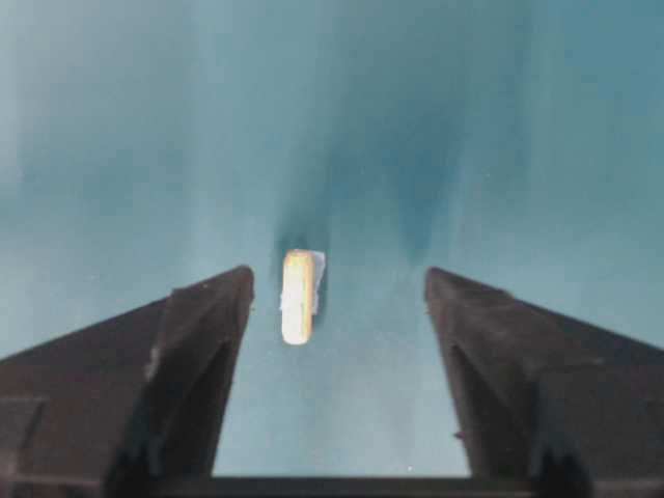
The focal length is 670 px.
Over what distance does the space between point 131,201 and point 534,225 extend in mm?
96

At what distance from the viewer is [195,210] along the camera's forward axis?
159mm

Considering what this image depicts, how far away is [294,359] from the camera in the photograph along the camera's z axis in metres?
0.169

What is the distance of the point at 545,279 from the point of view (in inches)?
6.47

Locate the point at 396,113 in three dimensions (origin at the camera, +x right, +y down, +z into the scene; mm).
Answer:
(16, -33, 154)

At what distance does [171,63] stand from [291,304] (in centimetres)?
6.1

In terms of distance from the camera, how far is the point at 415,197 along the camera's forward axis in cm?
15.9

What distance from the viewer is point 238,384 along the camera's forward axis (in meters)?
0.171

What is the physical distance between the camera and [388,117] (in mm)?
154

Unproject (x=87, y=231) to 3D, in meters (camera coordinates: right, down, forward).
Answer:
(-0.057, -0.006, 0.160)

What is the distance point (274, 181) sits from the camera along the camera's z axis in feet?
0.517

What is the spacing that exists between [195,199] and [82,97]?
34 millimetres

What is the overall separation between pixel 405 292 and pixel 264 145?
1.93 inches

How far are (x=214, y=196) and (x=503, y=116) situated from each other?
69mm

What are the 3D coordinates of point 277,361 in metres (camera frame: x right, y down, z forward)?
(-0.013, 0.026, 0.169)

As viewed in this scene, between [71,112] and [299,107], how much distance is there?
0.170 feet

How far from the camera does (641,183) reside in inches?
6.26

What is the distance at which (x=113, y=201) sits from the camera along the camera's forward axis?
0.519 feet
